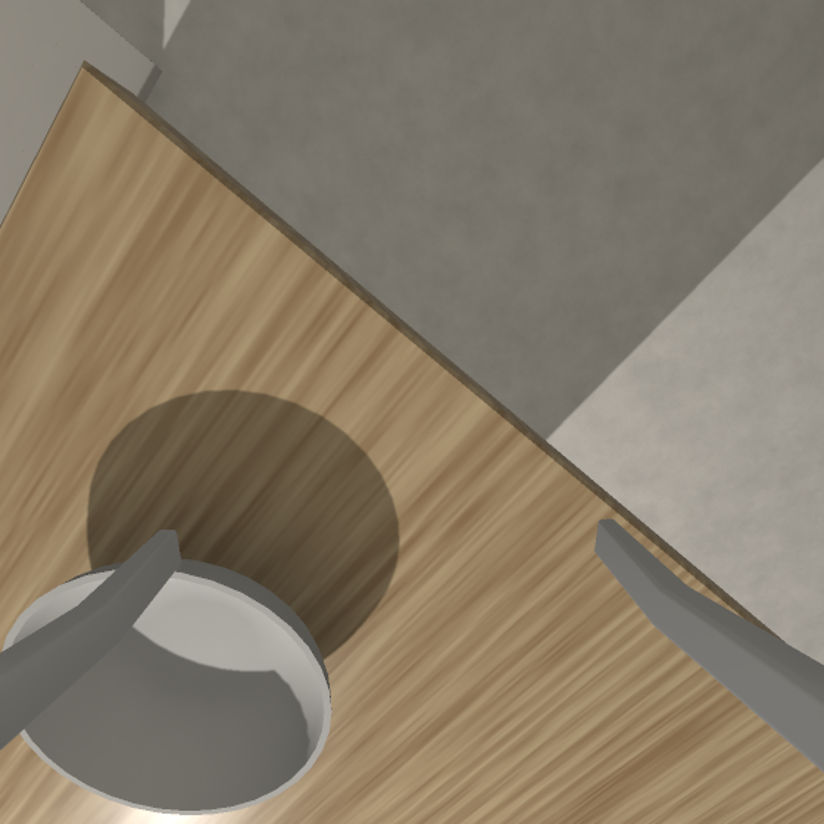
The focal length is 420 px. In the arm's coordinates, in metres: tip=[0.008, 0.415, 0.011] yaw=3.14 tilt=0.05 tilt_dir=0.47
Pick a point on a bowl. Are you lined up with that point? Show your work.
Bowl: at (187, 696)
Spot straight below the gripper: (399, 431)
Gap right in the picture ≈ -0.108 m
Gap up in the picture ≈ -0.139 m
Picture right, in the arm's axes = (cos(yaw), sin(yaw)) = (cos(3.14), sin(3.14)) = (-1.000, 0.002)
Picture up, in the arm's axes = (-sin(yaw), cos(yaw)) = (-0.002, -1.000)
Move = gap right × picture right + gap up × picture up = -0.108 × (-1.000, 0.002) + (-0.139) × (-0.002, -1.000) = (0.108, 0.139) m
New position = tip + move = (0.008, 0.415) + (0.108, 0.139) = (0.116, 0.554) m
Length of the move = √(0.108² + 0.139²) = 0.176 m
Lined up (within 0.02 m)? 0.176 ≥ 0.02, so no
